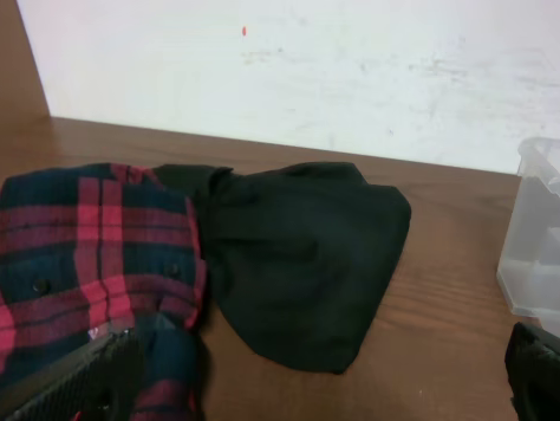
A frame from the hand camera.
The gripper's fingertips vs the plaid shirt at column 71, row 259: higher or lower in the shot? lower
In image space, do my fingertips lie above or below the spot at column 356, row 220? below
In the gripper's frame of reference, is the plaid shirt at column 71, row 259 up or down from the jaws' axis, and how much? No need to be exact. down by 64mm
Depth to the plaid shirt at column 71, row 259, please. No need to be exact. 243mm
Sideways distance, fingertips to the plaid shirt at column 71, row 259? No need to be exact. left by 156mm
